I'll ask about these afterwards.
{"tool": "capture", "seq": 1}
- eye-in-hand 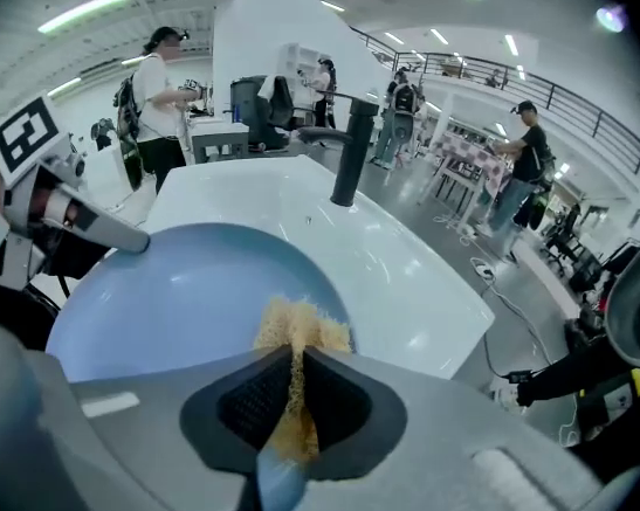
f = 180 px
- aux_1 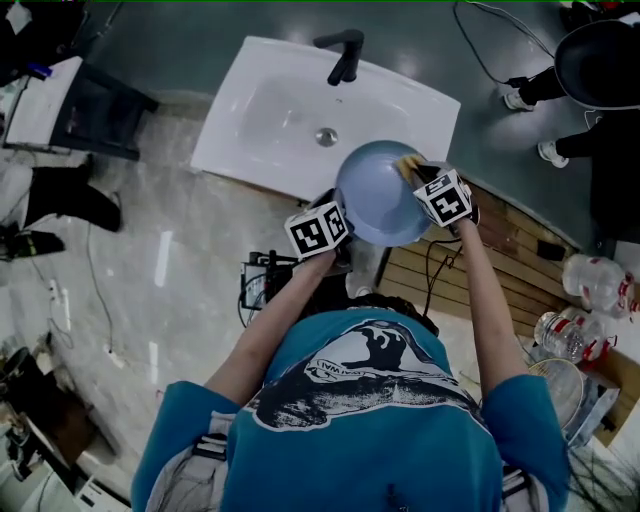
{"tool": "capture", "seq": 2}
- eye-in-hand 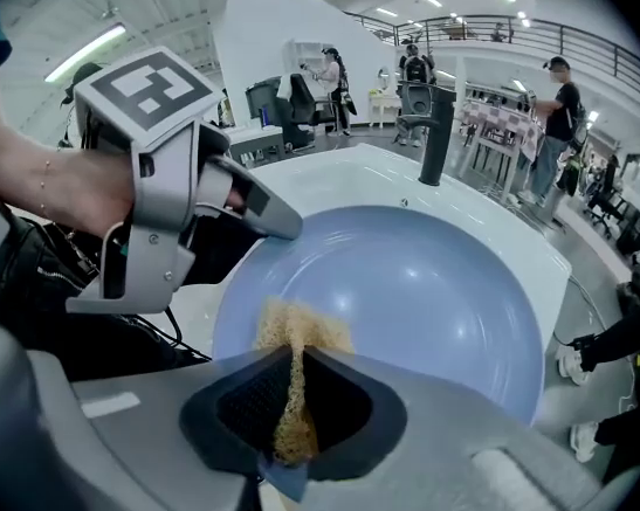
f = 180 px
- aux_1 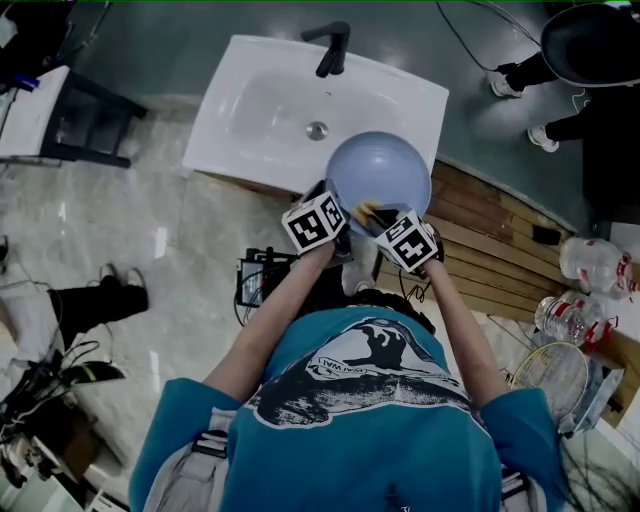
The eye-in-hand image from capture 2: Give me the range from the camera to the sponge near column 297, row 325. about 10.9 cm
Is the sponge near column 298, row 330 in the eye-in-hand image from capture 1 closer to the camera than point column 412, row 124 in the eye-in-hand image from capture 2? yes
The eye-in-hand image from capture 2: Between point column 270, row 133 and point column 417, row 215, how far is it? about 126.5 cm
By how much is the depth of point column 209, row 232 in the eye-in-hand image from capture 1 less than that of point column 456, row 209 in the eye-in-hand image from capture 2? 11.1 cm
